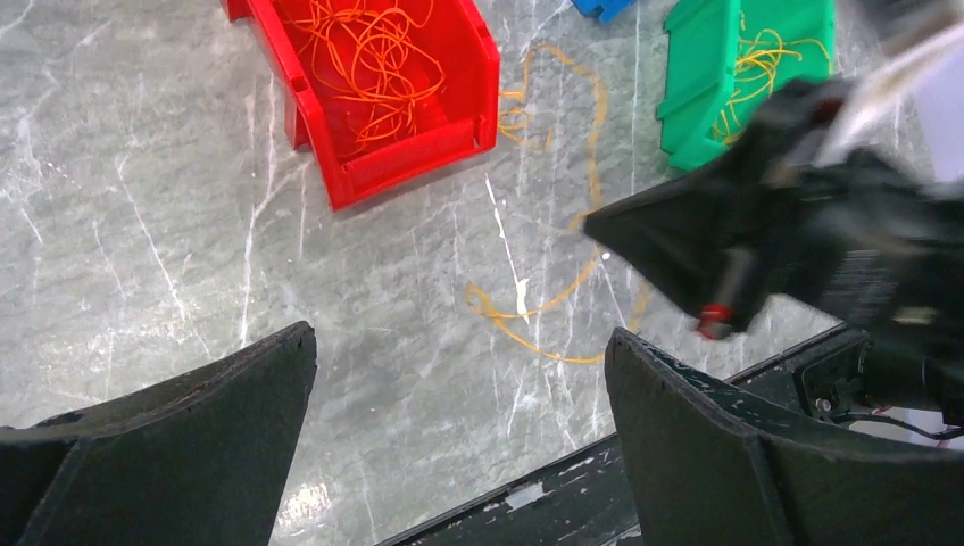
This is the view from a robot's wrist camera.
<question>Which direction and how far sideways to align the fingertips with the green bin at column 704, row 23? Roughly is fine.</question>
<answer>Right by 189 millimeters</answer>
<question>200 millimeters forward along the gripper axis — would that still leave it short of the green bin? (Y/N)</question>
<answer>Y</answer>
